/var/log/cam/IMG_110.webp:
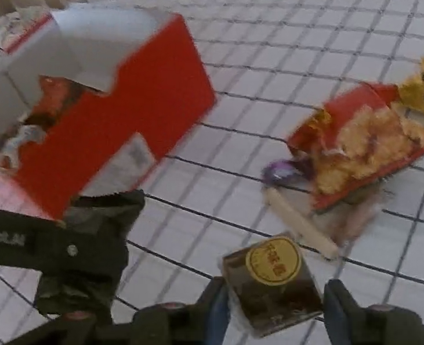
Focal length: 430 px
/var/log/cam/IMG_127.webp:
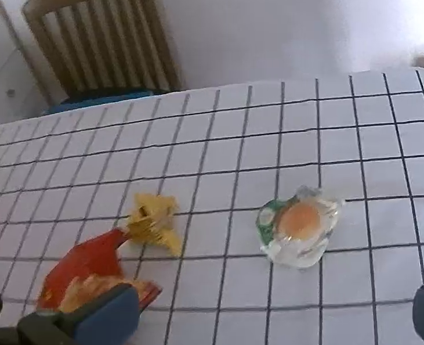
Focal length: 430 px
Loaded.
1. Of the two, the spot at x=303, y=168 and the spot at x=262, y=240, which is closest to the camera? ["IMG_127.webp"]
The spot at x=262, y=240
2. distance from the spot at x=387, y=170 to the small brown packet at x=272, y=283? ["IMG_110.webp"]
About 17.4 centimeters
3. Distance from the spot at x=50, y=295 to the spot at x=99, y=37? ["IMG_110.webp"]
About 38.3 centimeters
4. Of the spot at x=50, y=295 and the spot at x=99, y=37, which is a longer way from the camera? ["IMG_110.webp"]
The spot at x=99, y=37
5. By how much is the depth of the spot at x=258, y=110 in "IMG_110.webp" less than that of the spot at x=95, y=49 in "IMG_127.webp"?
74.4 centimeters
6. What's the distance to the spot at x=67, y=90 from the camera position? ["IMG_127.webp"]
About 125.4 centimeters
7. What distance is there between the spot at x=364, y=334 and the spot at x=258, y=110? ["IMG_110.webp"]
About 33.6 centimeters
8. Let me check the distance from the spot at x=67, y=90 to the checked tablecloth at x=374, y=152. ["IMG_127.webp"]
About 109.2 centimeters
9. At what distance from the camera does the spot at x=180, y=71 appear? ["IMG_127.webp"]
About 121.3 centimeters
